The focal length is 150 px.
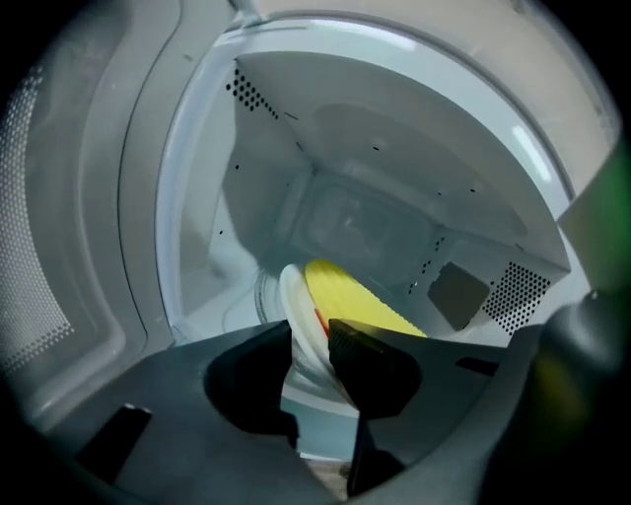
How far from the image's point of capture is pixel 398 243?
269mm

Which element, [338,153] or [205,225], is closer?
[205,225]

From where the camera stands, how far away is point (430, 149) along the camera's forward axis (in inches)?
3.95

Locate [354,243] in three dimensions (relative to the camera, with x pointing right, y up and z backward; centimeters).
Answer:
(7.5, 1.2, -27.5)

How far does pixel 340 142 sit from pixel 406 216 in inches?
7.48

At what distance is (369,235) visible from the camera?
27.1 centimetres

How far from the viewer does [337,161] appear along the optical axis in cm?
20.2

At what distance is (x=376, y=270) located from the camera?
0.914ft

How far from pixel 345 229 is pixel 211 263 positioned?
221 mm

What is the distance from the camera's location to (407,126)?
89 mm

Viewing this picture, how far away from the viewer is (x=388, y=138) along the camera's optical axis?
4.56 inches

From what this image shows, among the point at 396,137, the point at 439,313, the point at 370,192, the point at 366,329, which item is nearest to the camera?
the point at 366,329

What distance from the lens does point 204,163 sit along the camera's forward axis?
67 millimetres

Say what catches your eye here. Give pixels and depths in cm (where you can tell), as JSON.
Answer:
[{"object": "yellow corn", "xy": [354, 297]}, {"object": "white plate", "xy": [294, 308]}, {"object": "microwave", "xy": [346, 212], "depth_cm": 26.8}, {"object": "door", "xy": [59, 257]}]

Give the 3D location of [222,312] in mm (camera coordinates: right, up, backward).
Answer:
(-78, -53, -109)

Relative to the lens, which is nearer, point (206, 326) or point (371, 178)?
point (206, 326)

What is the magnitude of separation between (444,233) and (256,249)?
337mm

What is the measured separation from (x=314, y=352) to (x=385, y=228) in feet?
0.82
